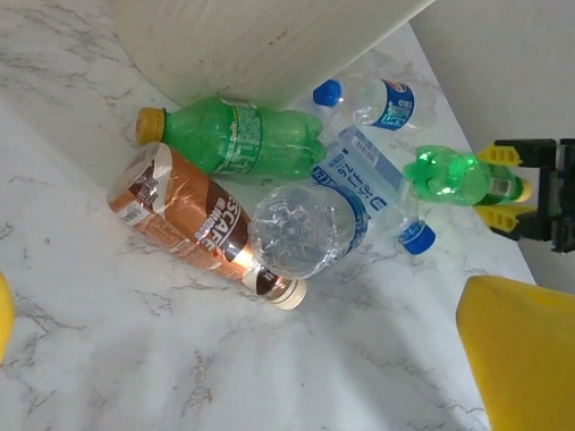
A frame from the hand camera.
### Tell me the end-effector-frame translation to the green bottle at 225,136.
left 0.009 m, down 0.083 m, forward 0.239 m

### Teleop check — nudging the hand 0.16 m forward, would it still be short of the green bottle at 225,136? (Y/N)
Y

